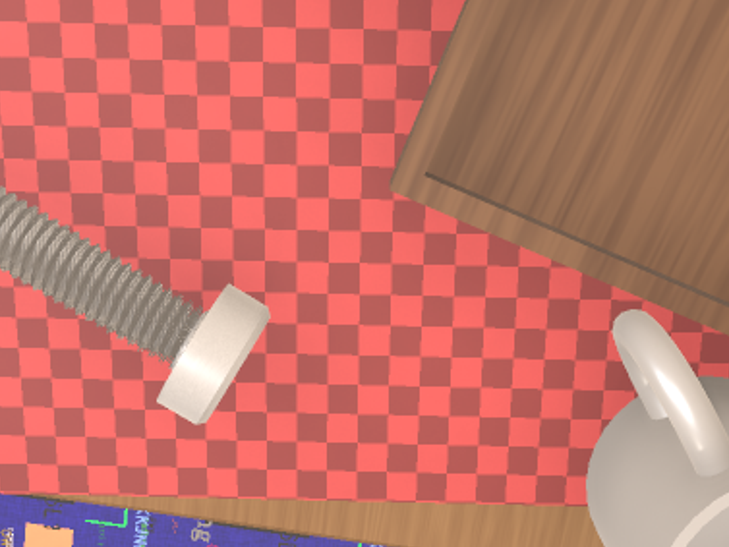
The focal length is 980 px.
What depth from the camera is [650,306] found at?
0.931 ft

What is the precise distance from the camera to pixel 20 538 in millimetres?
1095

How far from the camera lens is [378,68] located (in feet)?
0.901

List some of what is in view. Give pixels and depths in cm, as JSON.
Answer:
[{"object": "bolt", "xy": [89, 281], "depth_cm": 26.0}]

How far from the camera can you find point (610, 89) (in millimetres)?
271

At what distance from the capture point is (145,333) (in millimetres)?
260
